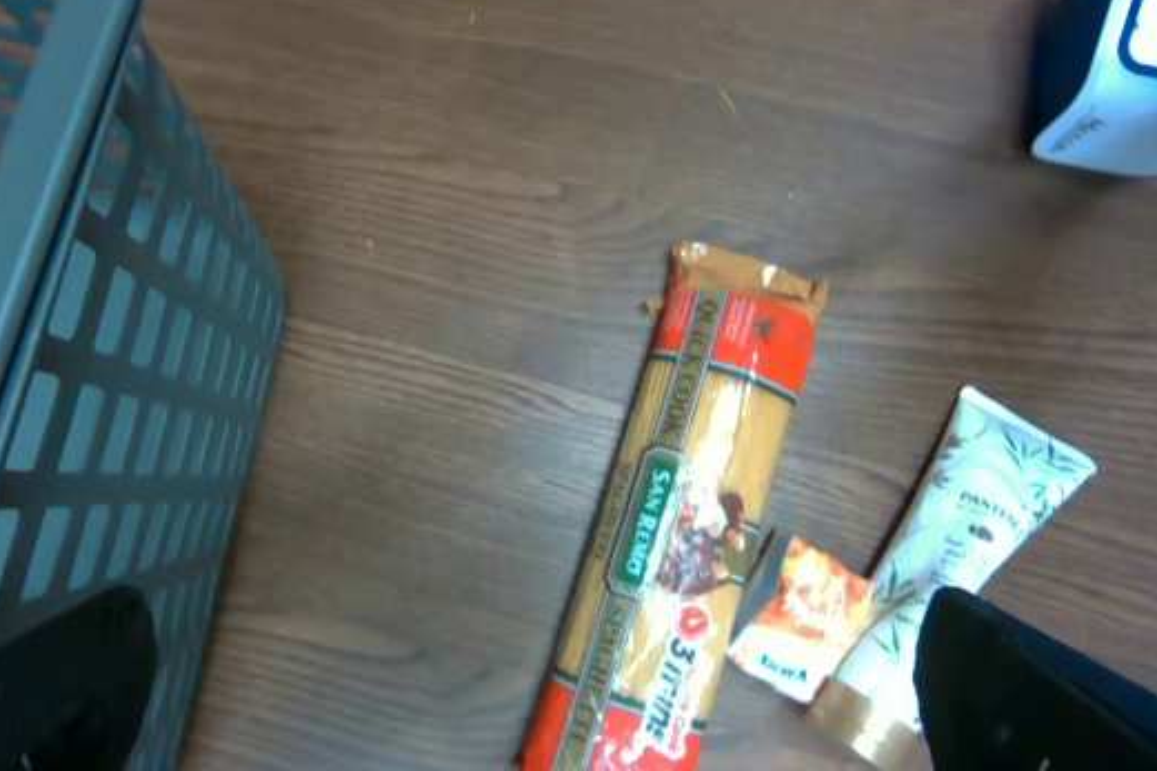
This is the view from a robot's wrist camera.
Q1. Please determine how far apart the small orange packet at pixel (805, 607) and the grey slatted basket at pixel (49, 296) are. Roughly is fine. Use a full sentence.
A1. Measured in 3D, the distance from the small orange packet at pixel (805, 607) to the grey slatted basket at pixel (49, 296) is 0.36 m.

Q2. Any idea how wide the small orange packet is? Roughly is fine. Use a full sentence.
A2. From the image, the width of the small orange packet is estimated at 0.06 m.

Q3. i need the depth for the grey slatted basket
Roughly is fine. Use a full sentence.
A3. Relative to the camera, the grey slatted basket sits at a depth of 0.16 m.

